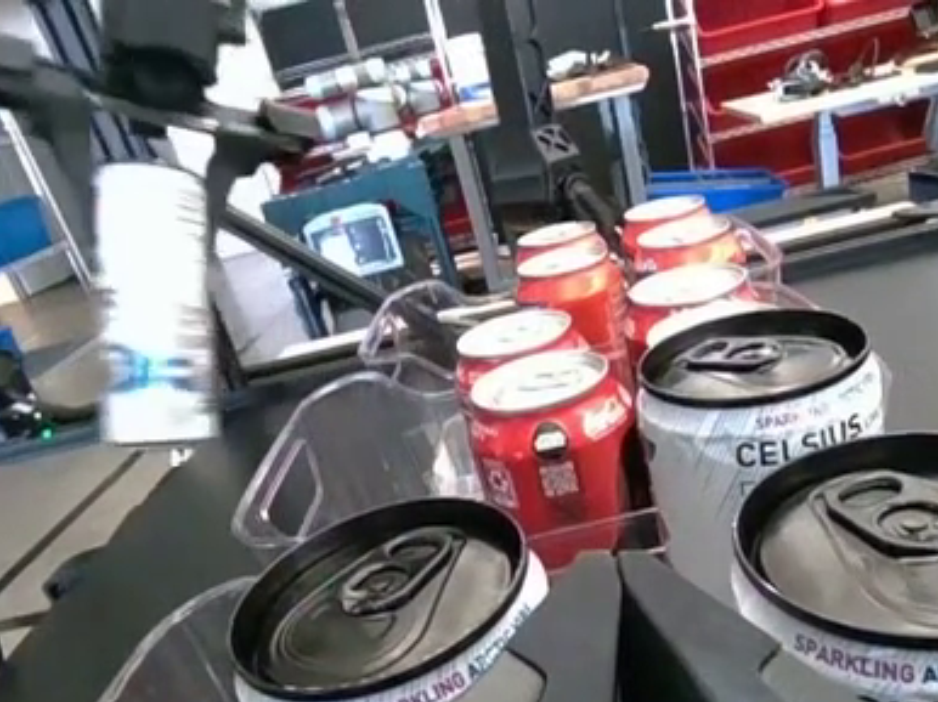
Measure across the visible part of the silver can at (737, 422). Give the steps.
Real size ~ 6.4 cm
Edge pixels: (661, 510), (832, 314)
Size in pixels = sqrt((832 - 661)**2 + (510 - 314)**2) = 260 px
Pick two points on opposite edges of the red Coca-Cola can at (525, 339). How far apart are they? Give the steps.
Real size ~ 5.6 cm
Edge pixels: (457, 368), (571, 320)
Size in pixels = sqrt((571 - 457)**2 + (368 - 320)**2) = 124 px
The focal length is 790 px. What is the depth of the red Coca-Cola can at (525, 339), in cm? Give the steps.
Distance from the camera = focal length * real size / size in pixels = 790 * 5.6 / 124 = 35.7 cm
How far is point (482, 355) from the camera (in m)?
0.337
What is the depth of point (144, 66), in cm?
43.4
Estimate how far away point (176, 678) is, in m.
0.242
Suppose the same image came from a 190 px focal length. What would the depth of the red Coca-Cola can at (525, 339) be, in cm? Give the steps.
Distance from the camera = focal length * real size / size in pixels = 190 * 5.6 / 124 = 8.6 cm
